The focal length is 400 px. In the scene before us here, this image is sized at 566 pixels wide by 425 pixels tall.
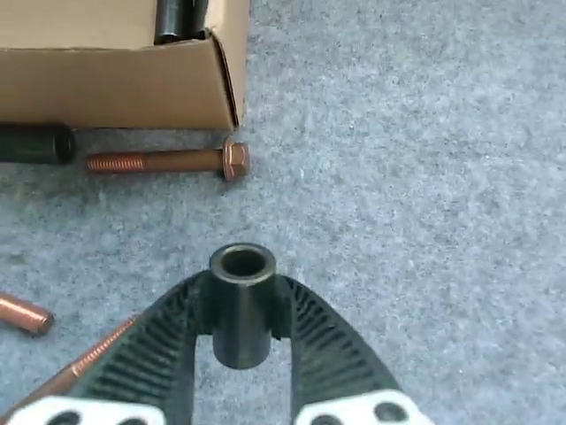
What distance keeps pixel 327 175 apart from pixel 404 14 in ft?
0.336

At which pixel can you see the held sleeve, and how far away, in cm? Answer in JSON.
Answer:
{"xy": [240, 330], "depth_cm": 11.3}

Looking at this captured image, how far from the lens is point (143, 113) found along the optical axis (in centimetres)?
17.7

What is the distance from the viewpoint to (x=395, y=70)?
0.673 feet

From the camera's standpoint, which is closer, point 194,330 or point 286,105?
point 194,330

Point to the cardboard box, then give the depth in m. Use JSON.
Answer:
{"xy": [114, 84], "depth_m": 0.154}

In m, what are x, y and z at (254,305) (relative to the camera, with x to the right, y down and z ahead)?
(-0.010, 0.026, 0.110)

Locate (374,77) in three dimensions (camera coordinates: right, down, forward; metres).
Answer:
(0.043, -0.069, 0.204)

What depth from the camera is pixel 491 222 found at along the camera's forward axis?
0.179 meters

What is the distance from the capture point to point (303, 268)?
0.176m

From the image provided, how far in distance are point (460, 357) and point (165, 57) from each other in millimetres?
161

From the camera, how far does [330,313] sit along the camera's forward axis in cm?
10.6

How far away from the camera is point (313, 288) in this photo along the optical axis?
17.3 cm

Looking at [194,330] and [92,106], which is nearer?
[194,330]

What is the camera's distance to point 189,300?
4.28 inches

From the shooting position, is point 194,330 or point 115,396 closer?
point 115,396

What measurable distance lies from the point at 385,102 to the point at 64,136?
0.151 m

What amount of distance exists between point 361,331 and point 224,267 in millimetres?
79

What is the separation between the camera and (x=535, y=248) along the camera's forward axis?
6.87 inches
